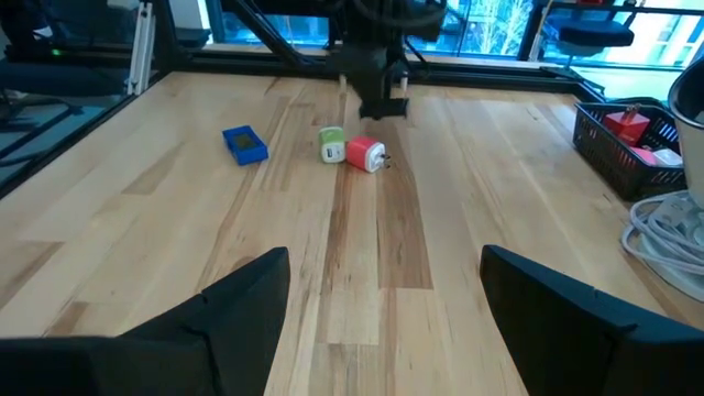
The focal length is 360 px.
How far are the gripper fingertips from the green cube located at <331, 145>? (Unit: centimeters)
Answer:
30.4 cm.
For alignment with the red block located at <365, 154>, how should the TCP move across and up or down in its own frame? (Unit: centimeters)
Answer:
0.4 cm to the left, then 3.7 cm down.
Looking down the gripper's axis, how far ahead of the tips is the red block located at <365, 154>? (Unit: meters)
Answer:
0.286 m.
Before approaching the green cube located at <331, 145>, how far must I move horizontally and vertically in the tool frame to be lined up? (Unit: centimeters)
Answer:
4.2 cm to the left, then 3.0 cm down.
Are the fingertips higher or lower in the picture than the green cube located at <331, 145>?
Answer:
Lower.
